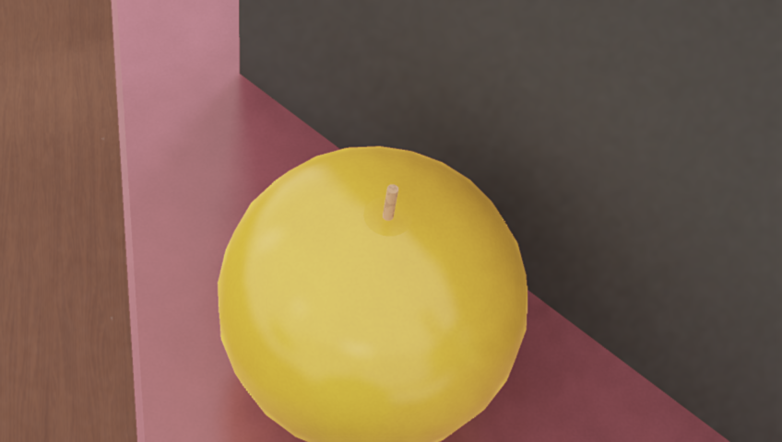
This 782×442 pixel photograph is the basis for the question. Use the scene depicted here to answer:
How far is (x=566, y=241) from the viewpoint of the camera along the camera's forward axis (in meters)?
0.302

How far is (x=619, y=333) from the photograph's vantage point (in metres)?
0.311

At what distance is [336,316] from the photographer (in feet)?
0.790

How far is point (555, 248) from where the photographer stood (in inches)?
12.08

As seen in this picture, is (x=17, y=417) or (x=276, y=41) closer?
(x=276, y=41)

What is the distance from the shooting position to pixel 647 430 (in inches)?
12.01

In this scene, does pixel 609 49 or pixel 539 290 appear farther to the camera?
pixel 539 290

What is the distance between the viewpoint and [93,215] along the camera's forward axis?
1427 millimetres

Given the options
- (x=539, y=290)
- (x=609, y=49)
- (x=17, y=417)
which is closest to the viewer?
(x=609, y=49)

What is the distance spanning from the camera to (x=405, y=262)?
244 mm

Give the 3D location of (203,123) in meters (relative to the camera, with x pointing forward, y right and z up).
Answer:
(0.352, -0.060, 0.031)

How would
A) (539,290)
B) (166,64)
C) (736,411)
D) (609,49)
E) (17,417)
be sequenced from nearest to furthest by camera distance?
(609,49) < (736,411) < (539,290) < (166,64) < (17,417)

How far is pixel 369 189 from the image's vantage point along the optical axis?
25.4cm

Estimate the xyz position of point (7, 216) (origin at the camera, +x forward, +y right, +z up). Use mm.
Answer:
(1411, -491, 5)

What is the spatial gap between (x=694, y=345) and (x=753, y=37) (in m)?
0.099

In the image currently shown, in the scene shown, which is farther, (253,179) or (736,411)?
(253,179)

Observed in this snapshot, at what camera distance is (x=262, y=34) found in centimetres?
34.3

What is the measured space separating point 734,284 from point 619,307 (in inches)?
1.66

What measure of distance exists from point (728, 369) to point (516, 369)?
0.058 m

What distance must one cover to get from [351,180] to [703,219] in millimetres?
84

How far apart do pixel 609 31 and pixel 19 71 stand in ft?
4.725

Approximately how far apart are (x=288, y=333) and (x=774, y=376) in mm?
125

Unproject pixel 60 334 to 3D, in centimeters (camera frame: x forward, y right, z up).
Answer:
(132.0, -39.6, -13.7)
